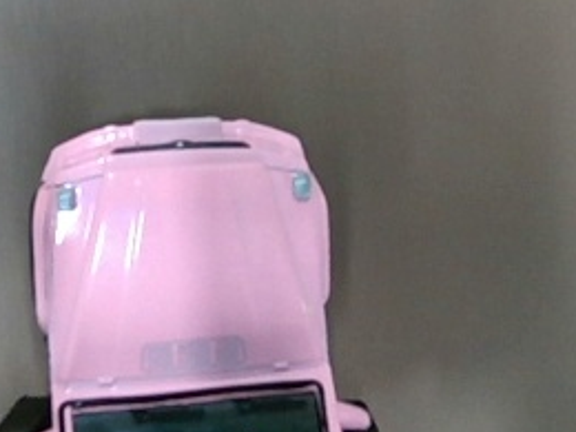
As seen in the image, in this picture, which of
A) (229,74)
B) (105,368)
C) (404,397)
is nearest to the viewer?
(105,368)

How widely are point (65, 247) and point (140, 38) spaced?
0.045 meters

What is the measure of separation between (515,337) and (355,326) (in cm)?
3.6

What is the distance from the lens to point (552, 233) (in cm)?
18.8

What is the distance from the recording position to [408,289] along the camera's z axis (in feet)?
0.601

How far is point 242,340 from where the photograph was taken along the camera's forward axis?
0.145 metres

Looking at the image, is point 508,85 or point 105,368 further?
point 508,85

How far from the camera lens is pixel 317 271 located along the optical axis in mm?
151

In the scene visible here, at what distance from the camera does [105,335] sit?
0.142 m

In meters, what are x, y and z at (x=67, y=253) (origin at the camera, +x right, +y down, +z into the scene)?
(-0.037, 0.006, 0.143)

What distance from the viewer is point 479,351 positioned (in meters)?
0.189

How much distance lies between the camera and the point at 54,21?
15.8cm

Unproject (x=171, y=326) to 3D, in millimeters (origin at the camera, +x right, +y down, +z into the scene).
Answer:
(-19, 18, 143)

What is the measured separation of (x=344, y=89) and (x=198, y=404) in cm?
6.9

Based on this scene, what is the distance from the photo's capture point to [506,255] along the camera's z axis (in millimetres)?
187

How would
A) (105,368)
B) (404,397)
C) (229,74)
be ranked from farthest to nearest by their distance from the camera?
(404,397)
(229,74)
(105,368)

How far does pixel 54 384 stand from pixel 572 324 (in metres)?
0.112

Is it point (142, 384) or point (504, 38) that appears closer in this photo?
point (142, 384)

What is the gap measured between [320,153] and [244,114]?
0.057 feet

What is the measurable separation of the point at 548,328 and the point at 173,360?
8.9 cm

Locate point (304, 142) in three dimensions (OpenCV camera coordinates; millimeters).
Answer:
(3, -15, 173)

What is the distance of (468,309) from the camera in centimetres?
18.7
